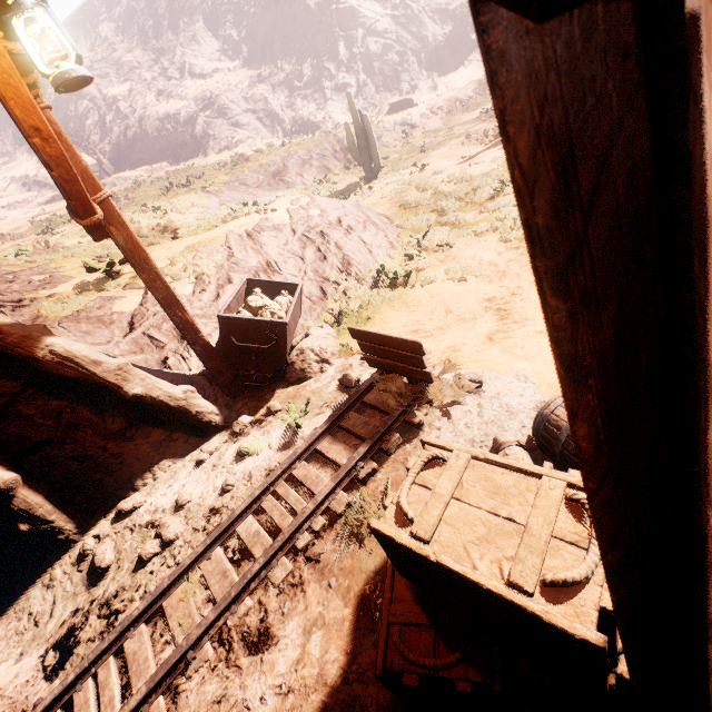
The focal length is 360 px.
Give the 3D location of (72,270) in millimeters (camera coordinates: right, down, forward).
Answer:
(-6735, -2025, 8469)

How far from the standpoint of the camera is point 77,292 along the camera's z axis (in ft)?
21.8

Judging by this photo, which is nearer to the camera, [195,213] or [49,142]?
[49,142]

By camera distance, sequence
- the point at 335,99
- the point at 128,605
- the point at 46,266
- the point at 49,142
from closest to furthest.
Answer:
the point at 49,142, the point at 128,605, the point at 46,266, the point at 335,99

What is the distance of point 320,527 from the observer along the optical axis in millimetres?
3314

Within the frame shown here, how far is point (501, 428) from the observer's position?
3.62m

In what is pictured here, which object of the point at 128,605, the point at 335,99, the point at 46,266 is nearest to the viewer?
the point at 128,605

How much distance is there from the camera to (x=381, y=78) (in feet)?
134

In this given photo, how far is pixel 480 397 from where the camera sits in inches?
161

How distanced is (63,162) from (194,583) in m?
4.07

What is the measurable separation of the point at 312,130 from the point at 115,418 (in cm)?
4475

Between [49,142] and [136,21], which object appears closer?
[49,142]

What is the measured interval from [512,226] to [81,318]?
347 inches

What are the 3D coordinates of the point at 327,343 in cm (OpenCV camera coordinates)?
(-48, -22, 599)

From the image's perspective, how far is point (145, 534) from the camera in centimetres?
411

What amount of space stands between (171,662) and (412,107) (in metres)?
37.2

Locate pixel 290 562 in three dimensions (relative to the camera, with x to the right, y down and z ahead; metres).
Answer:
(-0.58, 1.84, 3.17)

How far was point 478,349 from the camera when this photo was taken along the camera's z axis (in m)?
4.88

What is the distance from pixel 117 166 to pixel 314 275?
56.8 metres

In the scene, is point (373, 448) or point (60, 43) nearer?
point (373, 448)

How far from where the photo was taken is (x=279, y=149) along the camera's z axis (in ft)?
95.1

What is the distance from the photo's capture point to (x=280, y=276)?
7504mm

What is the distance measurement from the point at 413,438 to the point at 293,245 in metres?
5.83
